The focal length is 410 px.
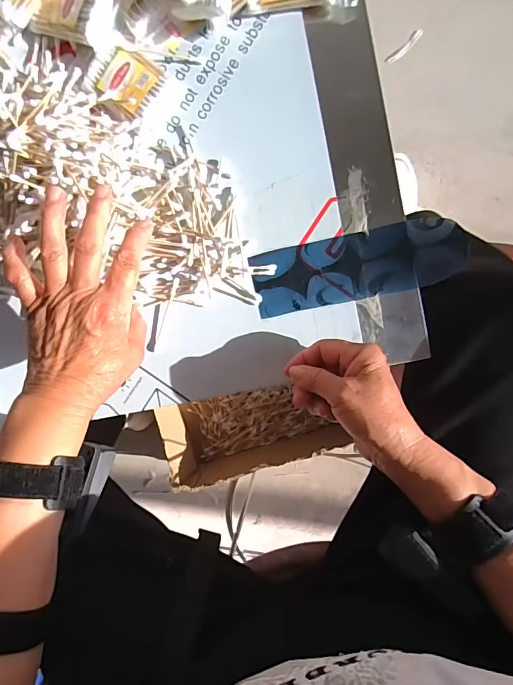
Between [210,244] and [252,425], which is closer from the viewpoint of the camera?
[210,244]

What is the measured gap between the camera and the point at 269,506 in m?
0.851

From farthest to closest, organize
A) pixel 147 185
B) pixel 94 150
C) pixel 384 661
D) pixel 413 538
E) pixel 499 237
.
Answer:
pixel 499 237, pixel 147 185, pixel 94 150, pixel 413 538, pixel 384 661

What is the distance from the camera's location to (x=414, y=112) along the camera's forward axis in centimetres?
83.1

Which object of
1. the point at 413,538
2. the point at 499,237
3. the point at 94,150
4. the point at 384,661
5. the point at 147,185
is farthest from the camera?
the point at 499,237

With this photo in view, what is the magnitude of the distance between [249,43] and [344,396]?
32.8cm

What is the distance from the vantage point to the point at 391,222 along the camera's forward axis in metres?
0.376

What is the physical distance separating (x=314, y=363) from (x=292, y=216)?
0.451ft

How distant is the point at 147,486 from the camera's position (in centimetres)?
87.5

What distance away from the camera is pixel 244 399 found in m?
0.827

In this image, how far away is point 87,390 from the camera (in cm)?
30.3

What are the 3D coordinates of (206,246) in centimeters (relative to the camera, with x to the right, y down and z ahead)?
(-4.6, -8.8, 38.0)

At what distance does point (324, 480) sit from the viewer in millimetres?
832

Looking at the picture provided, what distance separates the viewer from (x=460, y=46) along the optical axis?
0.787 meters

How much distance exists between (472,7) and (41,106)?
2.736 feet

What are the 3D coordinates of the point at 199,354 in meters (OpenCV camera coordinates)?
(-0.055, 0.012, 0.400)

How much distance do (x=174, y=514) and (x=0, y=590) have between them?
64.7cm

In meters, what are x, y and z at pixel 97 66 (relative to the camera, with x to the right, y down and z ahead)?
(-0.144, -0.249, 0.373)

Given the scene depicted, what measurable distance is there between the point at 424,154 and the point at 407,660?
84.3 centimetres

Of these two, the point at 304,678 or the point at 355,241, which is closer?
the point at 304,678

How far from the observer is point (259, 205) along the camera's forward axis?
1.262ft

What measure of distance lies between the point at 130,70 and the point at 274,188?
0.164 meters
